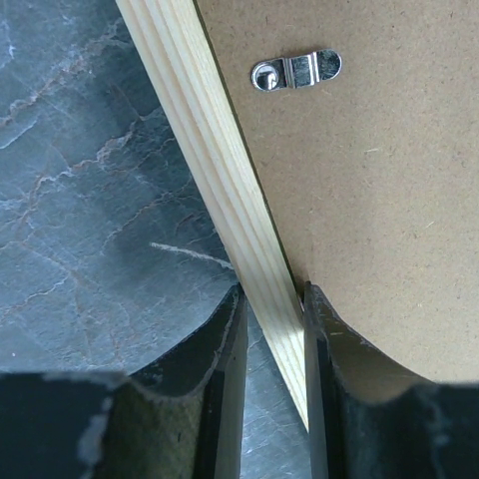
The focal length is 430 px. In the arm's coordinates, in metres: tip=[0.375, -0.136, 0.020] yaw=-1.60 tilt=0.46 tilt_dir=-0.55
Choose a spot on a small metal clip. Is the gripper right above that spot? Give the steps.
Small metal clip: at (294, 72)
Going straight down, the gripper lands at: (276, 294)
Gap right in the image ≈ 0.005 m
Gap up in the image ≈ 0.072 m
Image right, in the arm's axes = (cos(yaw), sin(yaw)) = (cos(-1.60), sin(-1.60)) = (-0.029, -1.000)
Image up, in the arm's axes = (-sin(yaw), cos(yaw)) = (1.000, -0.029)
Move = gap right · image right + gap up · image up = 0.005 · (-0.029, -1.000) + 0.072 · (1.000, -0.029) = (0.072, -0.007) m
New position = tip + move = (0.375, -0.136) + (0.072, -0.007) = (0.447, -0.143) m
Distance to move = √(0.072² + (-0.007)²) = 0.072 m
Lined up (within 0.02 m)? 0.072 ≥ 0.02, so no
